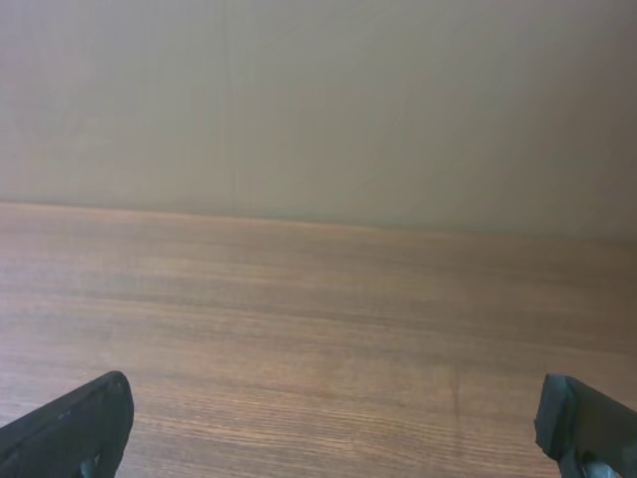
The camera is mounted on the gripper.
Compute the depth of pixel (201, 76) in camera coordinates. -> Around 0.585 meters.
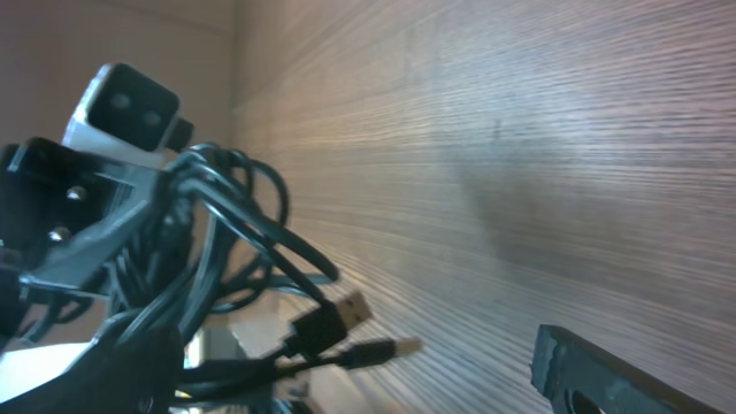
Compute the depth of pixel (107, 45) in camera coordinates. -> Around 0.696 meters.
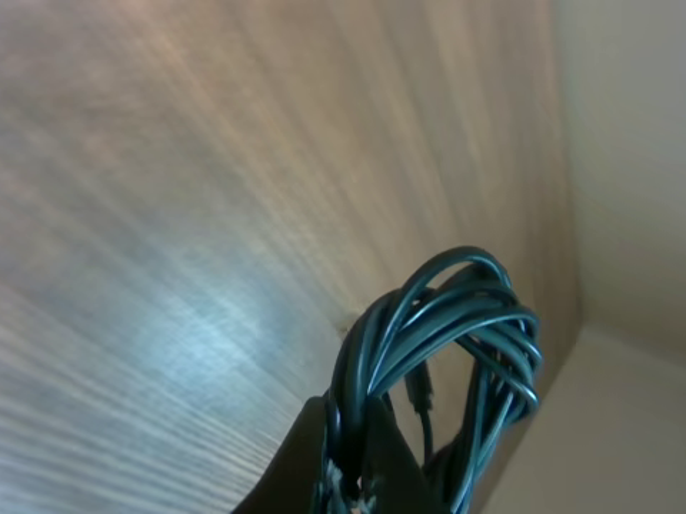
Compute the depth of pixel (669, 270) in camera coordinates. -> Around 0.680 meters.
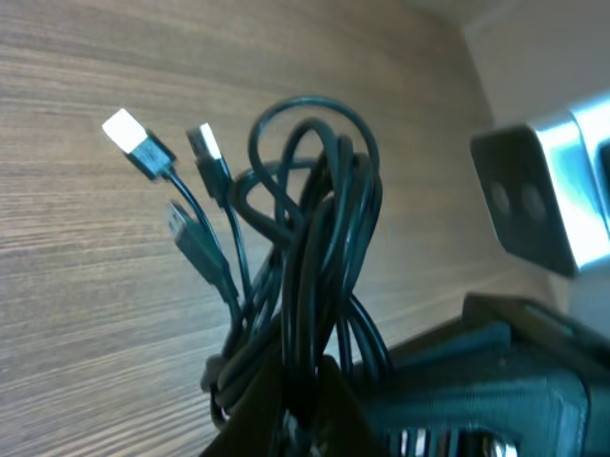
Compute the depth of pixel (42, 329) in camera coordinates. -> Around 0.259 meters.
